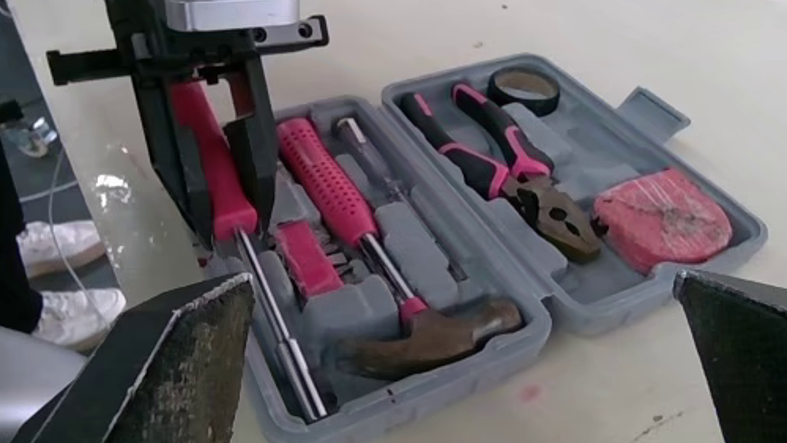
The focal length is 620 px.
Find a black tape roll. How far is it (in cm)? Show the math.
Location: (524, 85)
Edge pixels: (489, 79), (559, 99)
Size in pixels = sqrt((559 - 489)**2 + (99 - 79)**2) = 73 px
Actual size ~ 4.3 cm
Distance = focal length * actual size / size in pixels = 620 * 4.3 / 73 = 36.5 cm
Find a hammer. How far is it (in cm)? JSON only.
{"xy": [436, 341], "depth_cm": 24.1}
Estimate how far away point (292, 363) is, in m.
0.235
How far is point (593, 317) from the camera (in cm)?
25.3
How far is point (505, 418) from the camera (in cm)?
24.1
